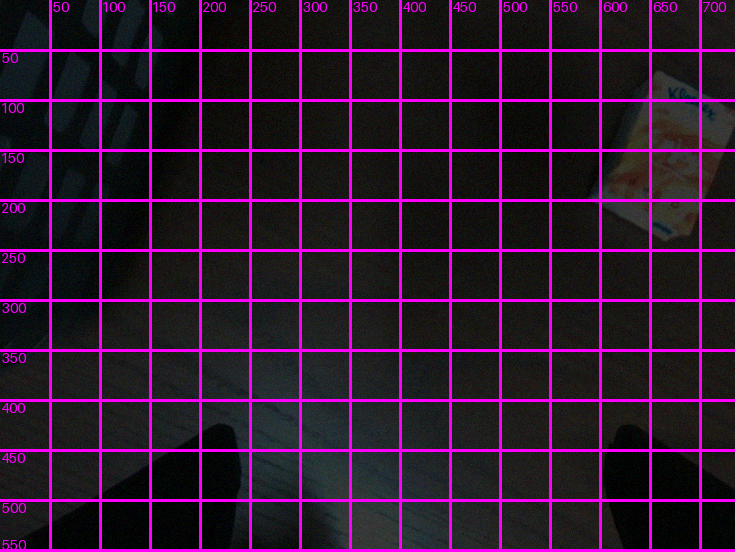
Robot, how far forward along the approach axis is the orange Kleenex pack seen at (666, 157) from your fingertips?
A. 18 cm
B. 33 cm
A
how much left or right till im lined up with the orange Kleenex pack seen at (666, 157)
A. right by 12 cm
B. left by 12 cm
A
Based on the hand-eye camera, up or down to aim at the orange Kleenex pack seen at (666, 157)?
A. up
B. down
A
